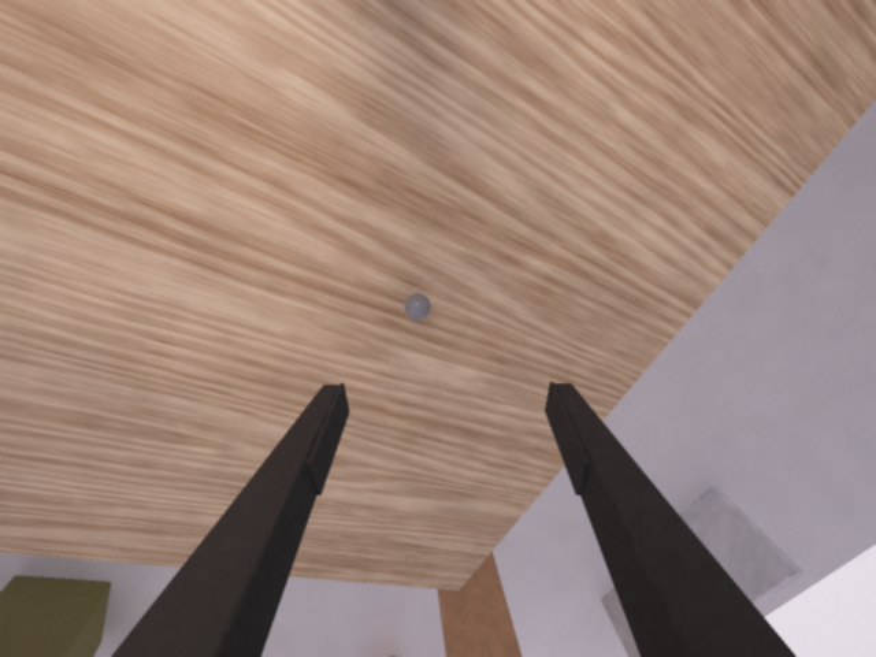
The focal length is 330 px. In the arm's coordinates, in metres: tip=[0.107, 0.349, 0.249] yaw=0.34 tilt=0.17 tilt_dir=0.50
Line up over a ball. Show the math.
Ball: pixel (416, 305)
Where the gripper would land: (403, 239)
Error right in the image: about 0.007 m
Error up in the image: about -0.058 m
Image right, in the arm's axes = (cos(yaw), sin(yaw)) = (cos(0.34), sin(0.34)) = (0.943, 0.333)
Image up, in the arm's axes = (-sin(yaw), cos(yaw)) = (-0.333, 0.943)
Move = error right * image right + error up * image up = 0.007 * (0.943, 0.333) + (-0.058) * (-0.333, 0.943) = (0.026, -0.052) m
Target = tip + move = (0.107, 0.349) + (0.026, -0.052) = (0.133, 0.297) m
Distance to move = sqrt(0.026^2 + (-0.052)^2) = 0.058 m
Lined up before the move (within 0.02 m)? 0.058 >= 0.02, so no
